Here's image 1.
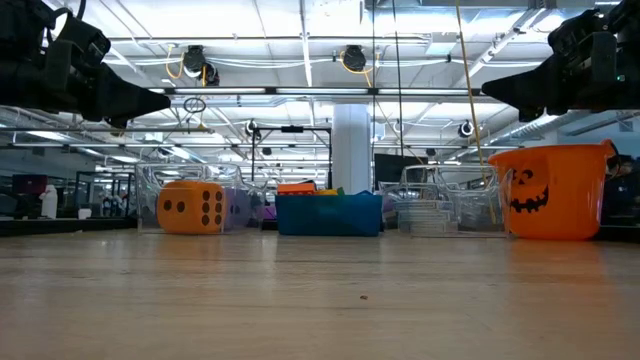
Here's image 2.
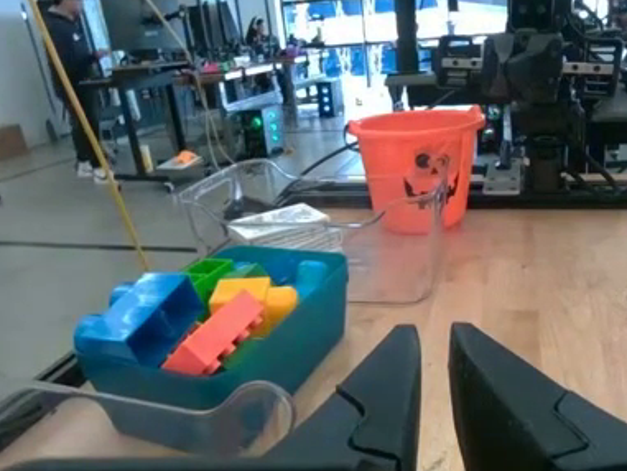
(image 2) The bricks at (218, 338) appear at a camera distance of 12.6 inches.
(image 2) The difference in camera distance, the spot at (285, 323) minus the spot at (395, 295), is -5.9 inches.
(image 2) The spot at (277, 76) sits 203.6 inches from the camera.
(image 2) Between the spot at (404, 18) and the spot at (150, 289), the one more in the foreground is the spot at (150, 289).
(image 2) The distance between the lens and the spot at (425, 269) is 21.8 inches.
